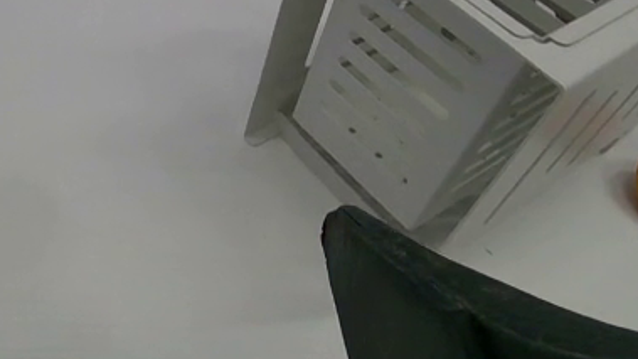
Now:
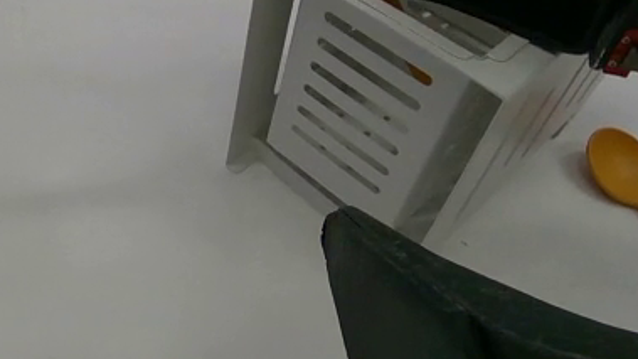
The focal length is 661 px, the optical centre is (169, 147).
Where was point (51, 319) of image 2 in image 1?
[36, 272]
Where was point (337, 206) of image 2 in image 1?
[351, 198]
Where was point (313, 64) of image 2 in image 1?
[353, 34]
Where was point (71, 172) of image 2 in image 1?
[79, 123]
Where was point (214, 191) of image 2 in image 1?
[228, 162]
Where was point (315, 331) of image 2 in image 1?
[316, 323]
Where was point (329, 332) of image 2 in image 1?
[330, 326]
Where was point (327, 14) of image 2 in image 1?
out of view
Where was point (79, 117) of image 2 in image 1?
[97, 67]
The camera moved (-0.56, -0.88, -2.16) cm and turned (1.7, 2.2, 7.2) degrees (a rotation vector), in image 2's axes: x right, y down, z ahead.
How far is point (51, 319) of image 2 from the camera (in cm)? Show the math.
Same point in image 1: (36, 272)
Lens distortion: small
Corrected for the turn = (36, 272) rotated by (-1.7, -2.2, -7.2) degrees = (27, 311)
Disparity in x = 27 − 51 = -24 px
Pixels from centre = 27 − 169 = -142 px
Depth = (focal length × move right − pixels from centre × move ahead) ÷ disparity = (661 × (-0.56) − (-142) × (-2.16)) ÷ (-24) = (-370.16 − 306.72) ÷ (-24) = -676.88 ÷ (-24) = 28.2 cm
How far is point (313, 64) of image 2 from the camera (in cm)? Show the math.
Same point in image 1: (353, 34)
Lens distortion: small
Corrected for the turn = (353, 34) rotated by (-1.7, -2.2, -7.2) degrees = (311, 35)
Disparity in y = 35 − 64 = -29 px
Pixels from centre = 35 − 147 = -112 px
Depth = (focal length × move down − pixels from centre × move ahead) ÷ disparity = (661 × (-0.88) − (-112) × (-2.16)) ÷ (-29) = (-581.68 − 241.92) ÷ (-29) = -823.6 ÷ (-29) = 28.4 cm
